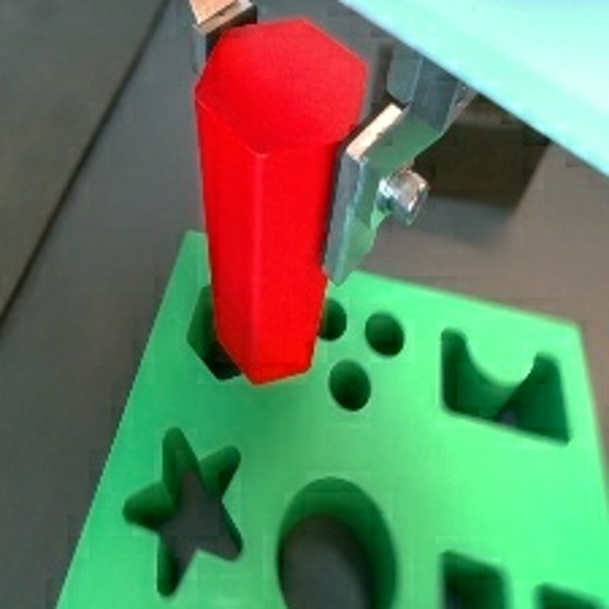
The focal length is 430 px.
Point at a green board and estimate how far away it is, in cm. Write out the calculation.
Pixel: (456, 439)
Opposite edges: (120, 427), (596, 427)
Size in pixels = 596 - 120 = 476 px
Actual size ≈ 23.8 cm
Depth = focal length × actual size / size in pixels = 430 × 23.8 / 476 = 21.5 cm
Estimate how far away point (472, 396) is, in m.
0.24
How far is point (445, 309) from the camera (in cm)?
24.1
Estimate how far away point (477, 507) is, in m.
0.19
